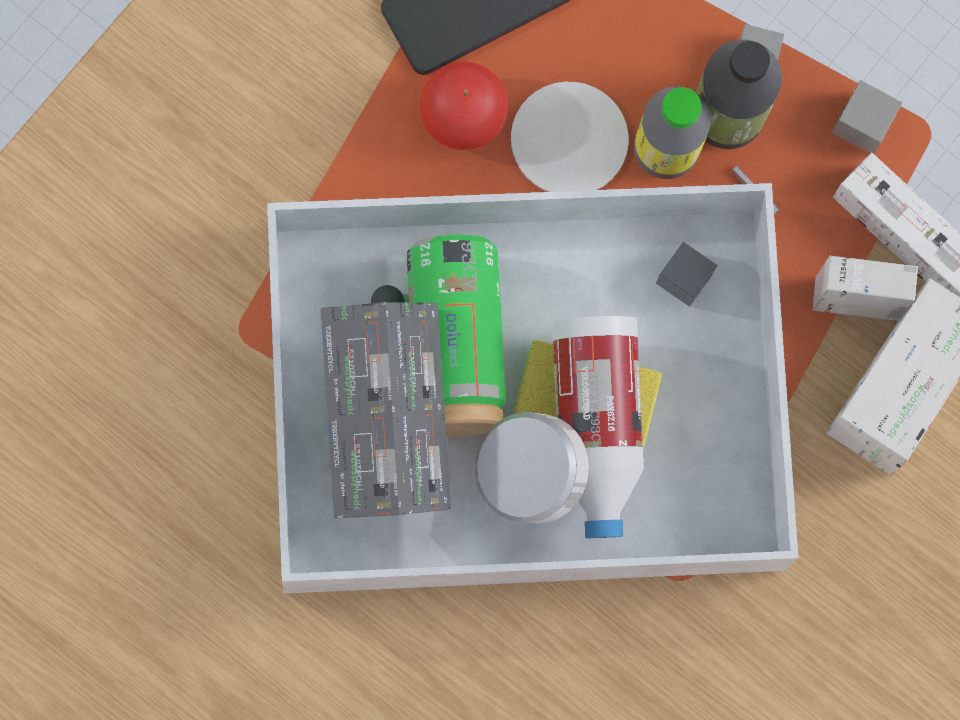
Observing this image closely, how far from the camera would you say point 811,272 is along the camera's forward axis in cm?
256.0

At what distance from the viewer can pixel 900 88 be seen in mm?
3485

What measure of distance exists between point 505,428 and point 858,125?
394mm

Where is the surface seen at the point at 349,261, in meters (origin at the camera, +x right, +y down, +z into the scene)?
(-0.106, -0.080, 2.543)

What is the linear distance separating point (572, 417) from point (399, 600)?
0.205 metres

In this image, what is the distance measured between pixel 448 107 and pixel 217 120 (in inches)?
7.77

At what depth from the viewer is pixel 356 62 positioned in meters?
2.581

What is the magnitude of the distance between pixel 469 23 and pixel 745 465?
428 mm

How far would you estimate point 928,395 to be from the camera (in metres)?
2.469

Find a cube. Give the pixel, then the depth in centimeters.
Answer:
(867, 117), 254.8 centimeters

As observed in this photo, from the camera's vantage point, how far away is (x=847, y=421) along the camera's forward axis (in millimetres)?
2463

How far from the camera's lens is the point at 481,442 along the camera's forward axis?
2.439 metres

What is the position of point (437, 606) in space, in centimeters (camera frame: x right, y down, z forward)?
(-3.4, 19.6, 249.5)

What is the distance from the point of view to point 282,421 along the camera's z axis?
2.442 metres

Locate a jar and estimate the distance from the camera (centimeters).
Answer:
[464,325], 246.3 centimeters

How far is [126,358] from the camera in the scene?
2.525 m
